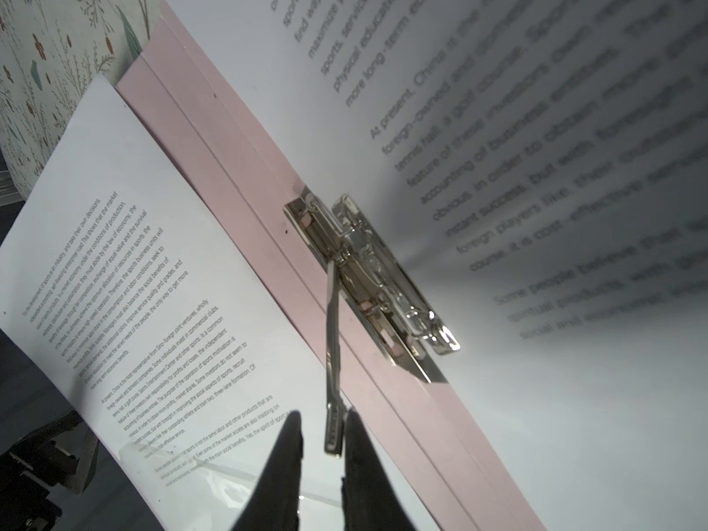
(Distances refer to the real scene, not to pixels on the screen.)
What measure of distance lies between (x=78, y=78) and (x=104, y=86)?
0.334 ft

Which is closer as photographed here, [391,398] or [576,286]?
[576,286]

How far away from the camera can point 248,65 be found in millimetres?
111

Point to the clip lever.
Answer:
[333,344]

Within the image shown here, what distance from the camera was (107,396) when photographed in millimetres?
206

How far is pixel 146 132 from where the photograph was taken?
145mm

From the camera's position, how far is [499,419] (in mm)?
123

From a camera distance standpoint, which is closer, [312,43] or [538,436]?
[312,43]

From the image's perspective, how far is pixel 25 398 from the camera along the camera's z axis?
0.49 metres

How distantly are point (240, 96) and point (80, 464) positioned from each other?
1.004 feet

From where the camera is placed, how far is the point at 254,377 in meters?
0.17

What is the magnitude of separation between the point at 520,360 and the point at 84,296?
250 millimetres

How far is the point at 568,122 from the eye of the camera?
7.4 centimetres

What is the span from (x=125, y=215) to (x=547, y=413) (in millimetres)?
218

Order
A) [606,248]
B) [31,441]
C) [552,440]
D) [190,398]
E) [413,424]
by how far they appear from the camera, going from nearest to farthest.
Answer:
[606,248]
[552,440]
[413,424]
[190,398]
[31,441]

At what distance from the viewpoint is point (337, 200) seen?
0.383 ft

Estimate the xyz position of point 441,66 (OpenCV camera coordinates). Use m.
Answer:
(0.023, -0.050, 0.081)

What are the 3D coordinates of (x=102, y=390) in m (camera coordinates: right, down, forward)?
(-0.186, 0.087, 0.205)
